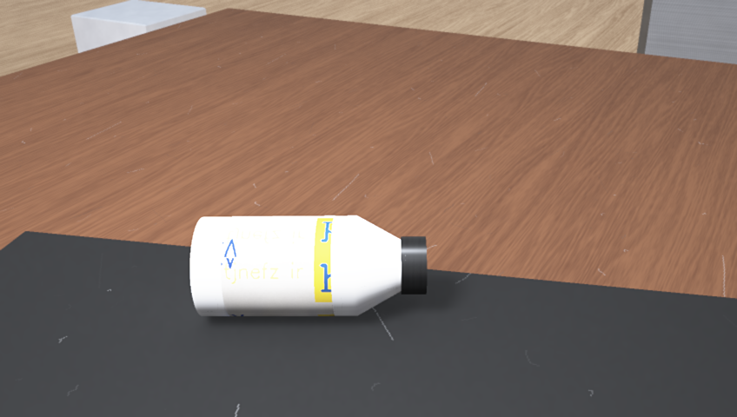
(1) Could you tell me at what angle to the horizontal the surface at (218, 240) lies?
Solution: around 28°
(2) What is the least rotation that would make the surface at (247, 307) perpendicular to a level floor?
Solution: around 23°
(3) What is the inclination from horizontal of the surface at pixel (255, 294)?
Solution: around 89°
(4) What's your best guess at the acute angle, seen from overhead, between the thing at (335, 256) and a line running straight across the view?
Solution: around 2°
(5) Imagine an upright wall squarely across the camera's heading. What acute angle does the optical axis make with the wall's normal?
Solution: around 27°
